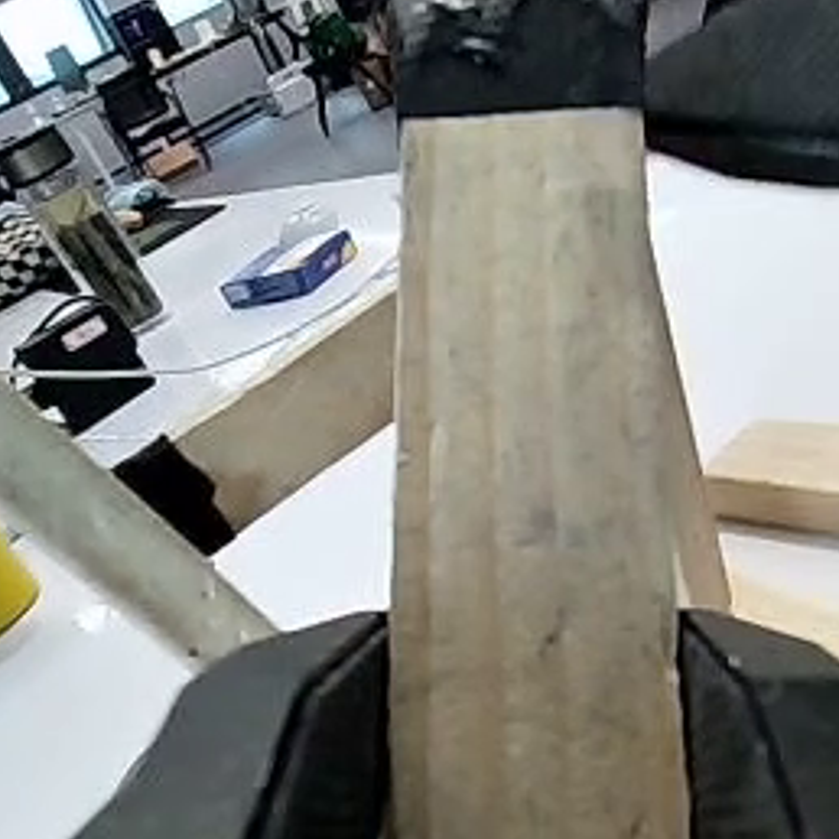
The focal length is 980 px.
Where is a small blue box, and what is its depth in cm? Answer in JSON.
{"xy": [294, 271], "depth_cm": 81.8}
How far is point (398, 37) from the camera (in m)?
0.117
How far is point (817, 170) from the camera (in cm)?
10.9
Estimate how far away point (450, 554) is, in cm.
9.6
